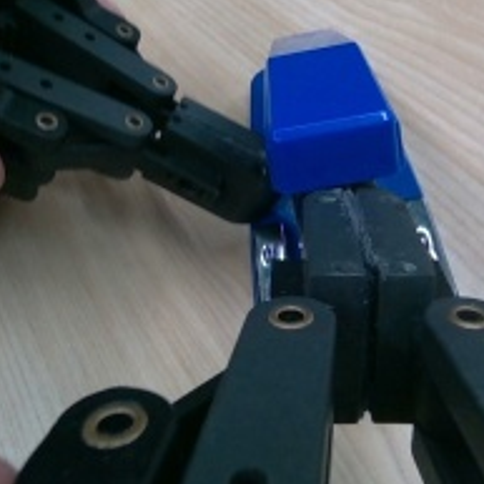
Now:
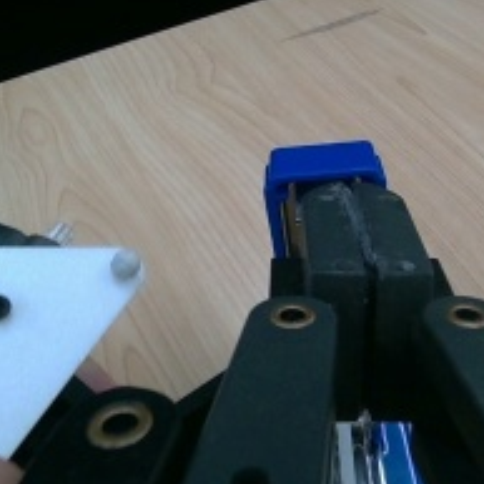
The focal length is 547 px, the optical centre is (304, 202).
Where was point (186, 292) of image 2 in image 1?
[164, 34]
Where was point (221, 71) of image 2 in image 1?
out of view
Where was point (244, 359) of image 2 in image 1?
on the gripper
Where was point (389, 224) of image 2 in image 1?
on the gripper
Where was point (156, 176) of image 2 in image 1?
out of view
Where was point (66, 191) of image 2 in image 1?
out of view
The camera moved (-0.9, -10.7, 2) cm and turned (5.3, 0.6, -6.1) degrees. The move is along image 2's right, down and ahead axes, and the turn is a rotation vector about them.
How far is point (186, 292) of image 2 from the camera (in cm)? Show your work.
Same point in image 1: (164, 34)
Lens distortion: small
Without the rotation = (164, 34) rotated by (-5.3, -0.6, 6.1) degrees = (177, 74)
Shift in y = 74 - 292 = -218 px
Pixels from centre = 74 - 202 = -128 px
Depth = (focal length * move down - pixels from centre * move ahead) / shift = (547 * (-10.7) - (-128) * 2) / (-218) = (-5852.9 - (-256)) / (-218) = -5596.9 / (-218) = 25.7 cm
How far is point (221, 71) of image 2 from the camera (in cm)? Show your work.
Same point in image 1: out of view, so can't triangulate
Depth ≈ 38.6 cm
